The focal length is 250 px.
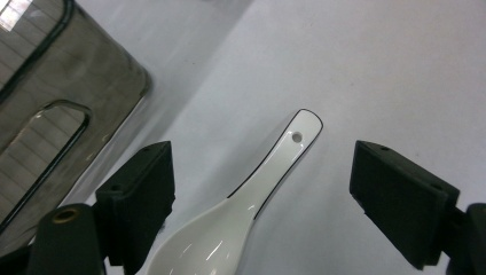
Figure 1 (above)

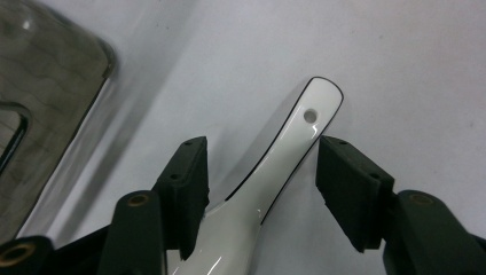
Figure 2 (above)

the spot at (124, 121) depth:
4.8 inches.
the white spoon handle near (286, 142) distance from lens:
4.3 inches.
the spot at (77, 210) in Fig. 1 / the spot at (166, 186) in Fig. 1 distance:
1.2 inches.
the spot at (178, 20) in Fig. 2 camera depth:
4.7 inches.
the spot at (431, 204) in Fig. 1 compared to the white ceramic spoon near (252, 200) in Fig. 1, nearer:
The spot at (431, 204) in Fig. 1.
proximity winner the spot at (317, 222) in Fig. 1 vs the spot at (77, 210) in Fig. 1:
The spot at (77, 210) in Fig. 1.
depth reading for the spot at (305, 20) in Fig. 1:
6.2 inches.
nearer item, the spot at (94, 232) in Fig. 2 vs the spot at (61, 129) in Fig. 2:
The spot at (94, 232) in Fig. 2.
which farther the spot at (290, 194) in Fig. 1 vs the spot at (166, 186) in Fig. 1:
The spot at (290, 194) in Fig. 1.
